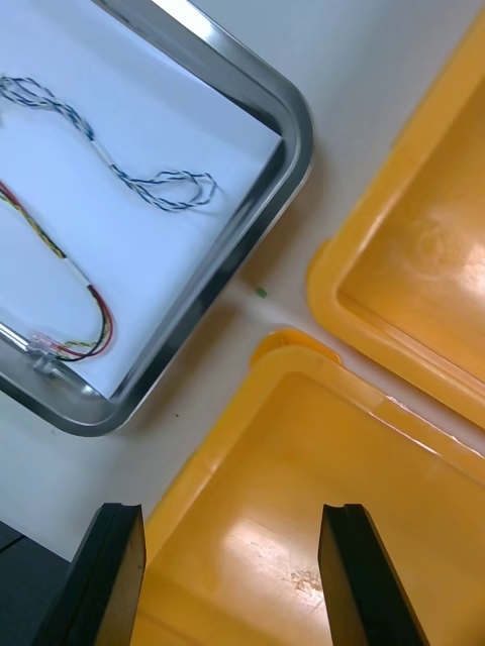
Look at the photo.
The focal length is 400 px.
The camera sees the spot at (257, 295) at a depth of 27.3 cm.
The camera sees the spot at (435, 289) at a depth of 26.3 cm.
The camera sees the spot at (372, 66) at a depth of 23.7 cm.
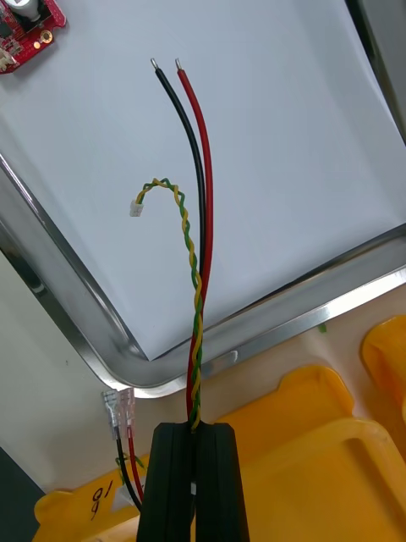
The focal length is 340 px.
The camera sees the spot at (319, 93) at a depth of 19.2 cm.
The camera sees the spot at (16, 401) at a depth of 26.8 cm.
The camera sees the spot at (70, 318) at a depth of 20.8 cm.
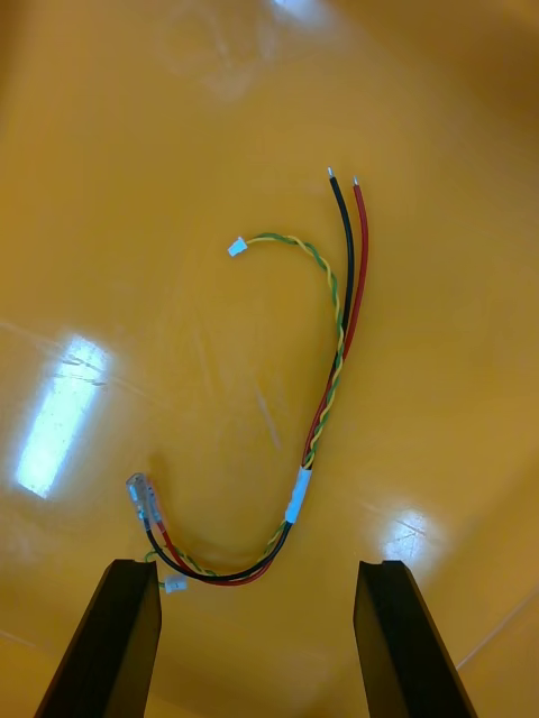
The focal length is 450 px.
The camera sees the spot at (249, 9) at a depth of 12.2 cm.
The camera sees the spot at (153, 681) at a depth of 21.1 cm.
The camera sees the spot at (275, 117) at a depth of 13.0 cm.
